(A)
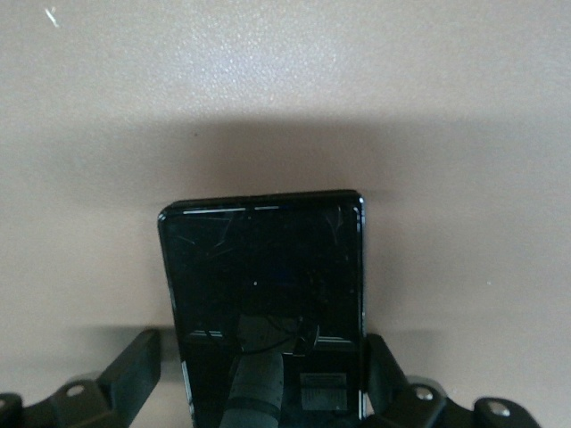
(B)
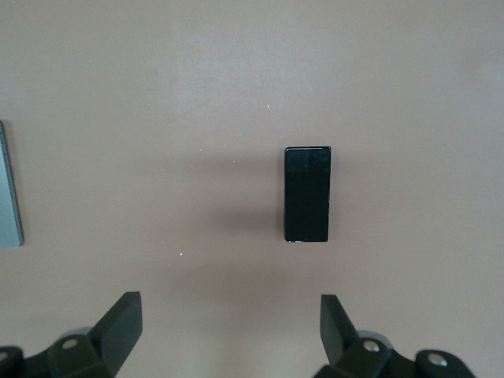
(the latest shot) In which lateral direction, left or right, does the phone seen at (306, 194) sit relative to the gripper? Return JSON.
{"result": "right"}

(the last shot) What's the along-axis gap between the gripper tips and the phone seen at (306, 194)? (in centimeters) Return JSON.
{"result_cm": 32.4}

